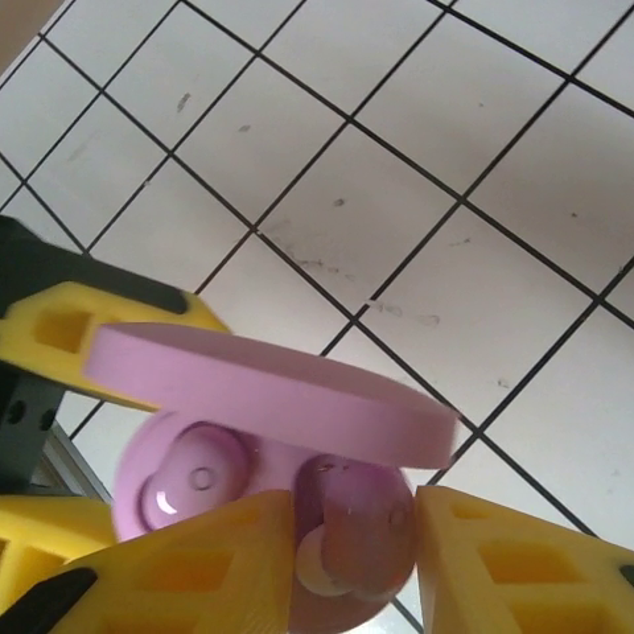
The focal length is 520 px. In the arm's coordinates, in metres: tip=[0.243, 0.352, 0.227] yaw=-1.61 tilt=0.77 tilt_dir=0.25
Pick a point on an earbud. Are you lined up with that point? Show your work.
Earbud: at (204, 469)
Spot straight below the gripper: (354, 515)
Error right in the picture ≈ -0.024 m
Error up in the picture ≈ 0.009 m
Picture right, in the arm's axes = (cos(yaw), sin(yaw)) = (cos(-1.61), sin(-1.61)) = (-0.039, -0.999)
Picture up, in the arm's axes = (-sin(yaw), cos(yaw)) = (0.999, -0.039)
Move = error right × picture right + error up × picture up = -0.024 × (-0.039, -0.999) + 0.009 × (0.999, -0.039) = (0.010, 0.024) m
Goal = tip + move = (0.243, 0.352) + (0.010, 0.024) = (0.253, 0.376) m
Distance to move = √(0.010² + 0.024²) = 0.026 m
Lined up (within 0.02 m)? 0.026 ≥ 0.02, so no
